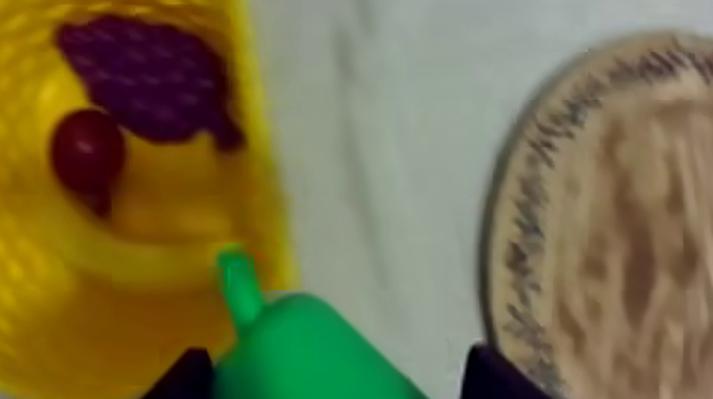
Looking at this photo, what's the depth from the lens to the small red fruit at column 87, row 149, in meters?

around 0.31 m

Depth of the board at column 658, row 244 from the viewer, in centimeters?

around 34 cm

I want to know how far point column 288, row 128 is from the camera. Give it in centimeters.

around 37 cm

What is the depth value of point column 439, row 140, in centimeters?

around 37 cm

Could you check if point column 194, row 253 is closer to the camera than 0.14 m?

nope

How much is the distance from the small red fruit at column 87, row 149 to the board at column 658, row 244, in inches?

around 14 in

